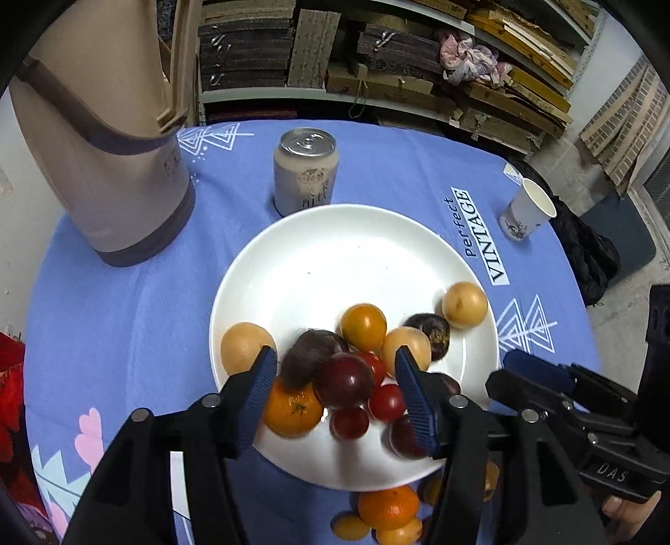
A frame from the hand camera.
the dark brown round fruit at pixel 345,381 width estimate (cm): 3.9
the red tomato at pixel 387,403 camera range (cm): 17.7
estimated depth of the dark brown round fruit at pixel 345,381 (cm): 15.1
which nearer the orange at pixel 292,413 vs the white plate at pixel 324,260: orange
